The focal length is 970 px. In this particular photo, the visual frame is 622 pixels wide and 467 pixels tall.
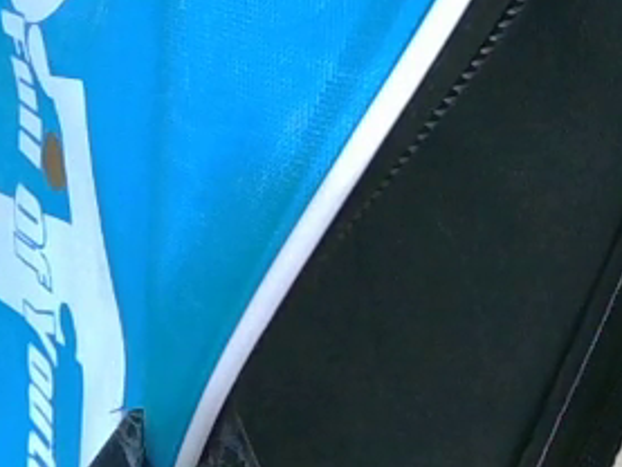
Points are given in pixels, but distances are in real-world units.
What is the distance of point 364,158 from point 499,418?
0.190 metres

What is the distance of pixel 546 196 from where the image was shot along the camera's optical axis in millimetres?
261

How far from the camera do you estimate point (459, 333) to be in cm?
26.8

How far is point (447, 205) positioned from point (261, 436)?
0.272ft

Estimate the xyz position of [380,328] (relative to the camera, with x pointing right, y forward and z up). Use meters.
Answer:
(0.019, 0.267, -0.026)

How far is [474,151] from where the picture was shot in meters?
0.258

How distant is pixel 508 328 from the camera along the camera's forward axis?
26.9cm

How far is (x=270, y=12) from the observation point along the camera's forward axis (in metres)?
0.110

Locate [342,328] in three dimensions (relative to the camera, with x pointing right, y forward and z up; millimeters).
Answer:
(8, 267, -26)

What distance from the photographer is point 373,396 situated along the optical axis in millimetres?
271

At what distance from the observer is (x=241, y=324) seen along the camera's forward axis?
4.17 inches

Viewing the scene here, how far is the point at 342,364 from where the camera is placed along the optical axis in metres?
0.269

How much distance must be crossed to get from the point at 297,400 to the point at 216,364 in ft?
0.542

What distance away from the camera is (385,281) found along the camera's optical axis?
0.868 feet

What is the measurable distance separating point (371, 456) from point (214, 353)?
17.5 cm

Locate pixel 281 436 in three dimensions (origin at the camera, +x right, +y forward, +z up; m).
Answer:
(-0.009, 0.272, -0.058)

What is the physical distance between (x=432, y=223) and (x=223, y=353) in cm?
16.0
